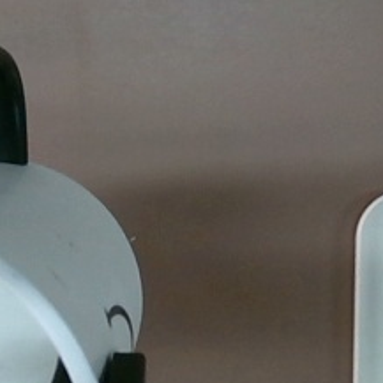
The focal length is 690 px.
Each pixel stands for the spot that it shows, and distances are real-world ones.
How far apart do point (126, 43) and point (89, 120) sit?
61mm

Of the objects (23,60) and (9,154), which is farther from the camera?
(23,60)

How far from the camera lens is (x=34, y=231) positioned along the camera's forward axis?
15.4cm

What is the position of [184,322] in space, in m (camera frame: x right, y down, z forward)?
(-0.006, 0.093, 0.501)

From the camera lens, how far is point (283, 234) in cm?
49.1

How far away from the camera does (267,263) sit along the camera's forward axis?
494mm

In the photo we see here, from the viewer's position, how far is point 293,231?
0.490 meters

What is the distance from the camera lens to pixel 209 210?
48.9 cm

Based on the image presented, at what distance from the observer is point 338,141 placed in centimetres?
48.0

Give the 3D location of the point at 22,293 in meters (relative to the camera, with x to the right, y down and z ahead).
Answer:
(-0.033, 0.020, 0.133)

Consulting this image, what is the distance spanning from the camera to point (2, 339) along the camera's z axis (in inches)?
8.57

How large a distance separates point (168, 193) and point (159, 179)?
1.2cm

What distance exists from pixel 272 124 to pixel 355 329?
0.156 metres

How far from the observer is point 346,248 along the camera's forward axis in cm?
49.2

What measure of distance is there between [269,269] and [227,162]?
81 millimetres

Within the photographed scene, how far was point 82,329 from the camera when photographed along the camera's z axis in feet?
0.464

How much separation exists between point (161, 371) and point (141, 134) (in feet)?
0.566

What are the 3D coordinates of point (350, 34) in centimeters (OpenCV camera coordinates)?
(10.8, -10.8, 46.8)

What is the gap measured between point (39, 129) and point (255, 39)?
16.4cm
